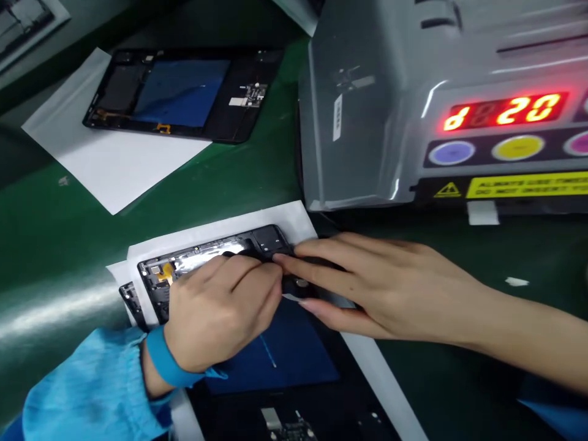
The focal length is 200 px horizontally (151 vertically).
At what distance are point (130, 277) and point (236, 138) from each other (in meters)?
0.242

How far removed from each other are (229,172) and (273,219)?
85 millimetres

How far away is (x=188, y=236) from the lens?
0.595 feet

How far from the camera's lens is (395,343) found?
0.211m

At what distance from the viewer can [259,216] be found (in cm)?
19.9

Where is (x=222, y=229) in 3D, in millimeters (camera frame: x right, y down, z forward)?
(-67, 12, 190)

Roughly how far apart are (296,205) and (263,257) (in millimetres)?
72

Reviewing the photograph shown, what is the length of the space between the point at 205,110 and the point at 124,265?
26.3cm

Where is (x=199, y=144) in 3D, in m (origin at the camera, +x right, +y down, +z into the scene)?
(-0.105, -0.119, 0.213)

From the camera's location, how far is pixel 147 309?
168 millimetres

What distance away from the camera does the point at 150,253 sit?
0.174m

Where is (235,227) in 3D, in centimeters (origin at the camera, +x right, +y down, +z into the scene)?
(-5.5, 0.9, 19.3)

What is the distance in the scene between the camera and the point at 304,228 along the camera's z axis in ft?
0.685

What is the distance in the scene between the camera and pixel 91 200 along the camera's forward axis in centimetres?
18.1

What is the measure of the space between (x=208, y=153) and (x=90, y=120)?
192 millimetres

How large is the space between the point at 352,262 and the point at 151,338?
0.181 m

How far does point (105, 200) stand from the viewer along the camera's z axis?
17.7 centimetres

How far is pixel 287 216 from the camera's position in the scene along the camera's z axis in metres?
0.205
